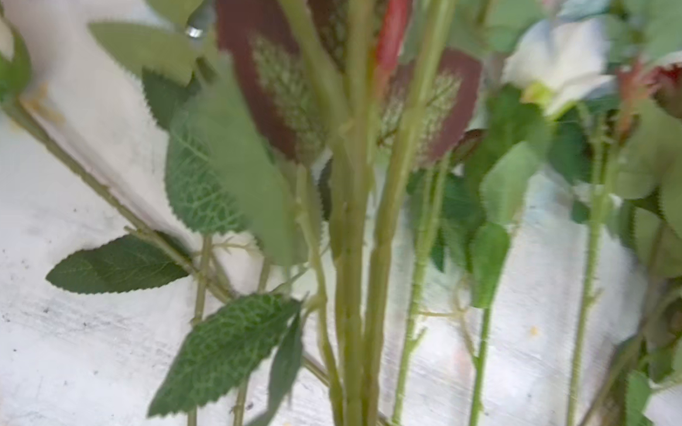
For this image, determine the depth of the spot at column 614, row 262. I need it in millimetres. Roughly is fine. 283mm.
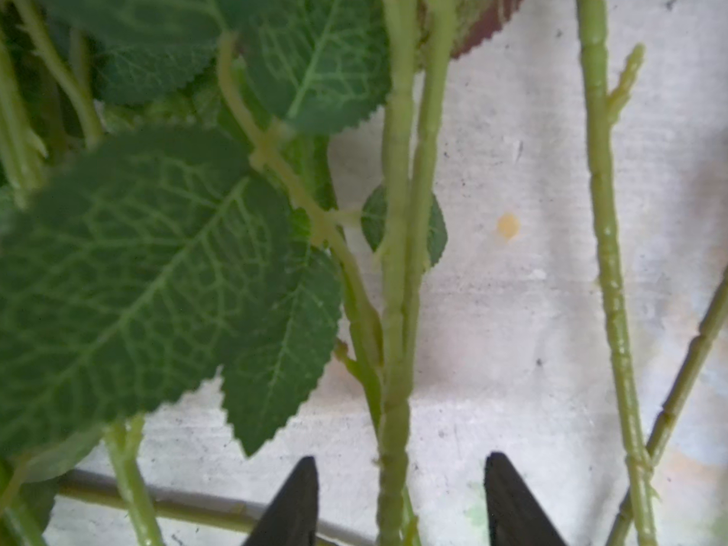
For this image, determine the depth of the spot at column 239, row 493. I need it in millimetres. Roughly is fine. 128mm.
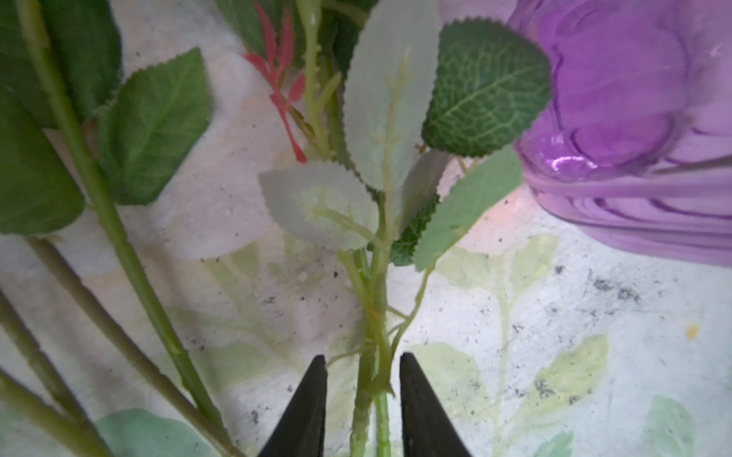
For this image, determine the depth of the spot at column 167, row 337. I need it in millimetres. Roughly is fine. 95mm.
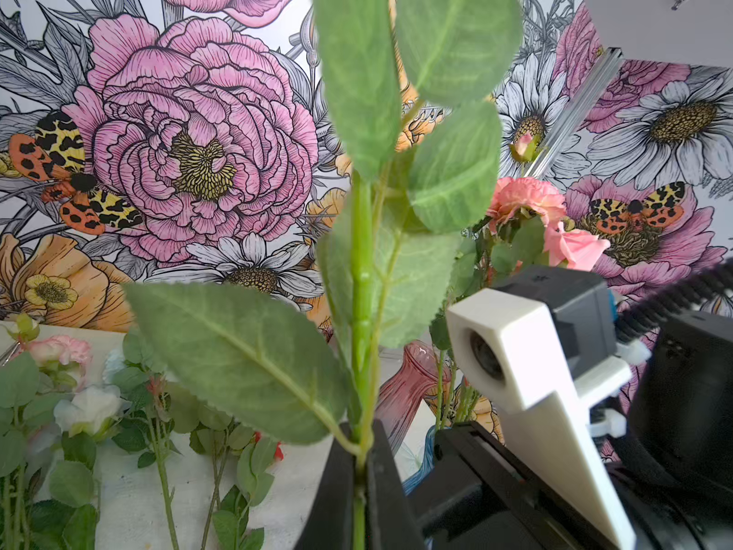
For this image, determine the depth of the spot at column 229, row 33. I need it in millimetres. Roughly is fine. 398mm.
